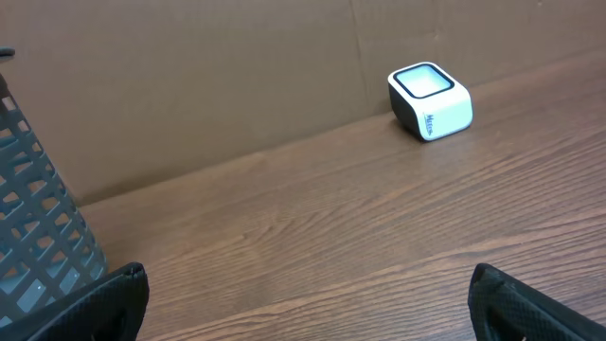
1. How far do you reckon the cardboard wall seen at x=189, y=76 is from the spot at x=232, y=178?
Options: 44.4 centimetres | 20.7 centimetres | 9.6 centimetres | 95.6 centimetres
20.7 centimetres
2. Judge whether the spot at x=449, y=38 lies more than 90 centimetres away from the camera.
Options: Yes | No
No
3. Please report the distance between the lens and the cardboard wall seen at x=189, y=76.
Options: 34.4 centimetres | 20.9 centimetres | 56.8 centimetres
56.8 centimetres
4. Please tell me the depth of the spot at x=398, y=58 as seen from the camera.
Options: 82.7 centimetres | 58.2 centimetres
58.2 centimetres
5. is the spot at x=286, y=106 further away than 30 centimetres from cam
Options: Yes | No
Yes
